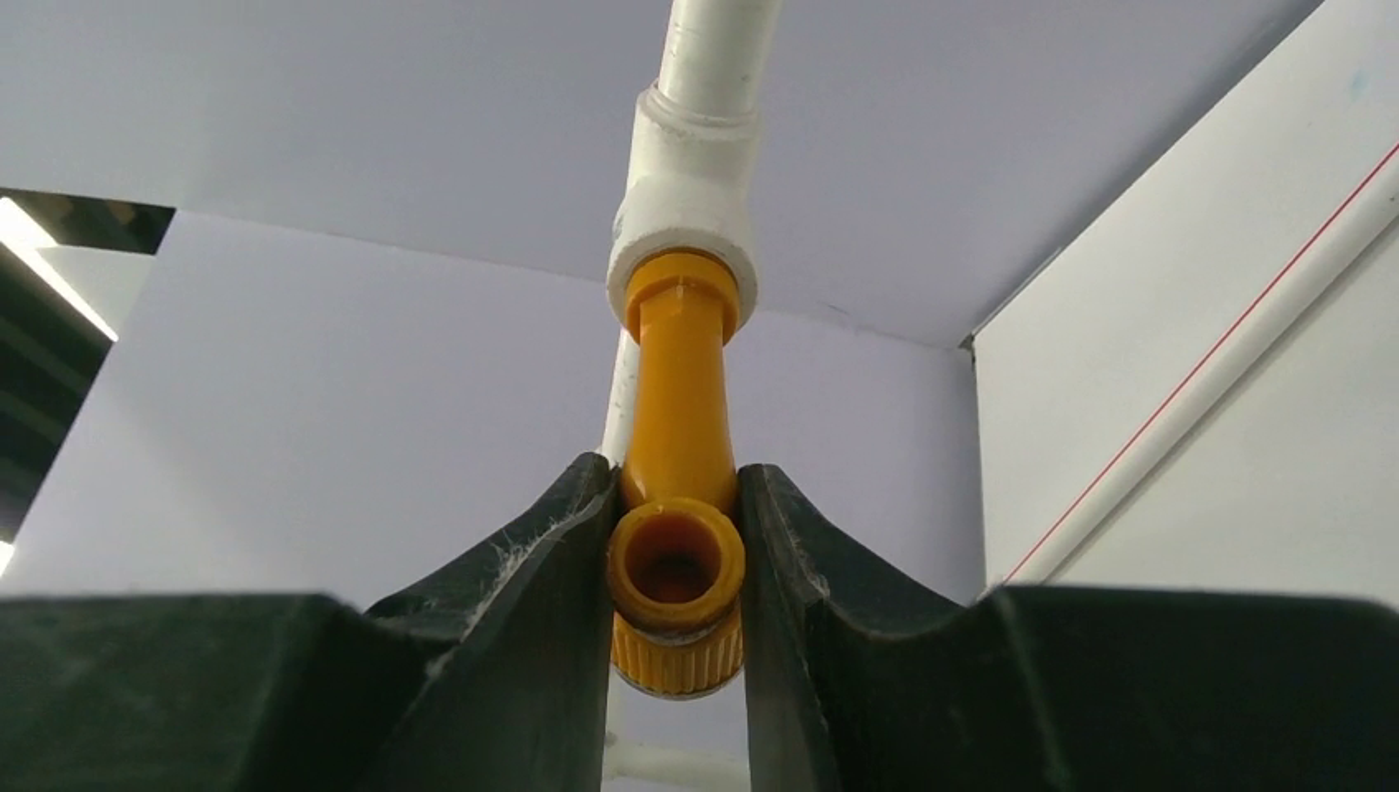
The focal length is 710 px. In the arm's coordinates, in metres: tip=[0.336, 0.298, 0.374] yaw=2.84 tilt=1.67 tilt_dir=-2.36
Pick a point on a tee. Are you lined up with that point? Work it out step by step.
Tee: pixel (685, 205)
Going straight down, the gripper lands: right of the image
Offset right in the image ≈ 0.050 m, ignoring height (the point only appears left of the landing spot because of the viewpoint)
Offset up in the image ≈ 0.040 m
Image right, in the arm's axes = (cos(yaw), sin(yaw)) = (cos(2.84), sin(2.84)) = (-0.955, 0.297)
Image up, in the arm's axes = (-sin(yaw), cos(yaw)) = (-0.297, -0.955)
Move = offset right × image right + offset up × image up = 0.050 × (-0.955, 0.297) + 0.040 × (-0.297, -0.955) = (-0.060, -0.023) m
New position = tip + move = (0.336, 0.298) + (-0.060, -0.023) = (0.276, 0.275) m
Length of the move = √((-0.060)² + (-0.023)²) = 0.064 m
Lined up (within 0.02 m)? 0.064 ≥ 0.02, so no
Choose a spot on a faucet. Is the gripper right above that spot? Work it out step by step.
Faucet: pixel (677, 553)
Going straight down, the gripper lands: right of the image
Offset right in the image ≈ 0.006 m, ignoring height (the point only appears left of the landing spot because of the viewpoint)
Offset up in the image ≈ -0.036 m
Image right, in the arm's axes = (cos(yaw), sin(yaw)) = (cos(2.84), sin(2.84)) = (-0.955, 0.297)
Image up, in the arm's axes = (-sin(yaw), cos(yaw)) = (-0.297, -0.955)
Move = offset right × image right + offset up × image up = 0.006 × (-0.955, 0.297) + (-0.036) × (-0.297, -0.955) = (0.005, 0.036) m
New position = tip + move = (0.336, 0.298) + (0.005, 0.036) = (0.341, 0.334) m
Length of the move = √(0.005² + 0.036²) = 0.036 m
Lined up (within 0.02 m)? 0.036 ≥ 0.02, so no
